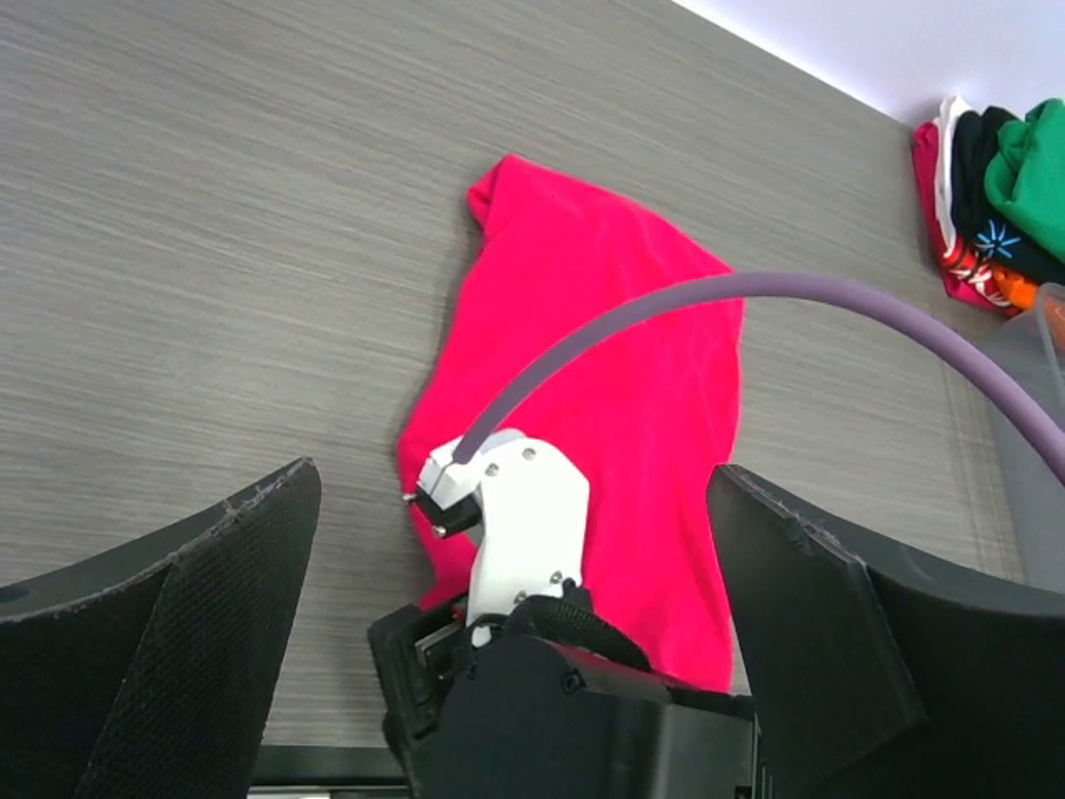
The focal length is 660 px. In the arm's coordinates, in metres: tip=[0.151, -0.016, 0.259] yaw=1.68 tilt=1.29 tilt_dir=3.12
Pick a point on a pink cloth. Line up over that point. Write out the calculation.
Pink cloth: pixel (641, 411)
Going straight down, the gripper lands at: (337, 591)
Error right in the picture ~ 0.198 m
Error up in the picture ~ 0.131 m
Picture right, in the arm's axes = (cos(yaw), sin(yaw)) = (cos(1.68), sin(1.68)) = (-0.109, 0.994)
Picture up, in the arm's axes = (-sin(yaw), cos(yaw)) = (-0.994, -0.109)
Move = error right * picture right + error up * picture up = 0.198 * (-0.109, 0.994) + 0.131 * (-0.994, -0.109) = (-0.152, 0.183) m
New position = tip + move = (0.151, -0.016) + (-0.152, 0.183) = (-0.001, 0.167) m
Length of the move = sqrt((-0.152)**2 + 0.183**2) = 0.238 m
Lined up to begin with (within 0.02 m)? 0.238 >= 0.02, so no
